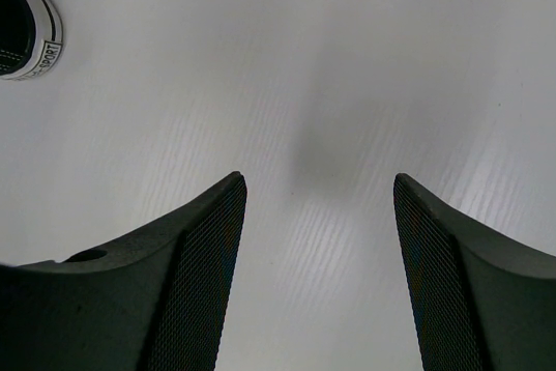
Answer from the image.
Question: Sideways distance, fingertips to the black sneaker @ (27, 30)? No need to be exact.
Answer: Estimate: 19 centimeters left.

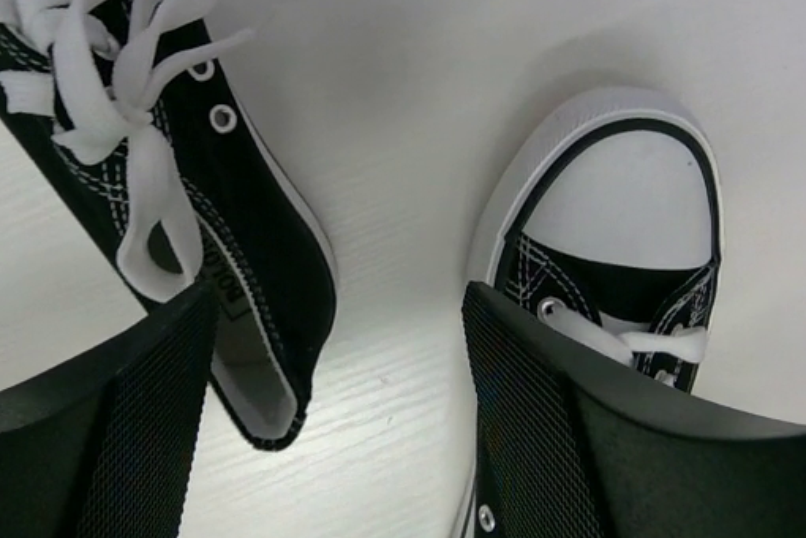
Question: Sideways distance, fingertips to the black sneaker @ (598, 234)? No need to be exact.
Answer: Estimate: 8 centimeters right.

